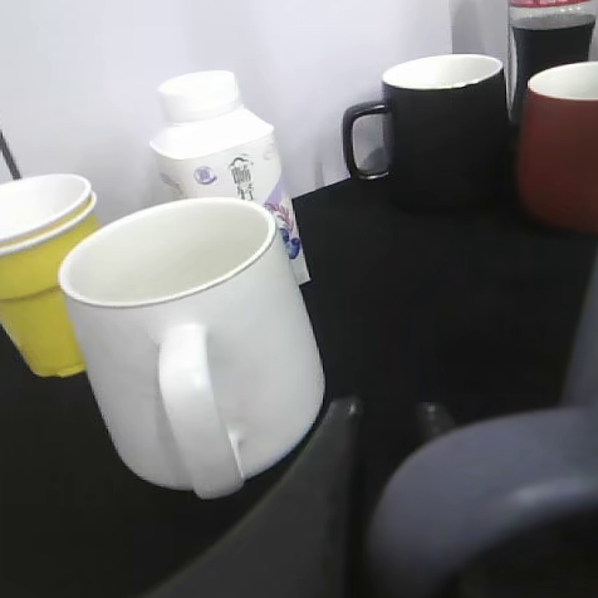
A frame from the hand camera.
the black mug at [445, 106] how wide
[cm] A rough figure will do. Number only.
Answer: 11
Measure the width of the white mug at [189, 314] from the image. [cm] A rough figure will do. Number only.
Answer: 8
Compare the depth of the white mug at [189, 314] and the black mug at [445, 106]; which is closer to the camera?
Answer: white mug
